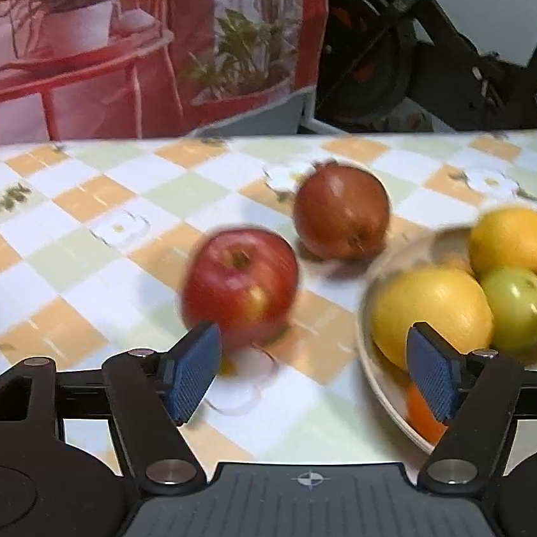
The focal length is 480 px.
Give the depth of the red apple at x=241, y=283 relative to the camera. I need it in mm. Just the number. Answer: 224
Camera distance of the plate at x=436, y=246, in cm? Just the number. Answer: 30.9
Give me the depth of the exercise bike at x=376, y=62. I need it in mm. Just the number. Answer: 1304
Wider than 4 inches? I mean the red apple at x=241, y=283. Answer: no
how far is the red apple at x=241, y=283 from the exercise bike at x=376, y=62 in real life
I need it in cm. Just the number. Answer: 119.9
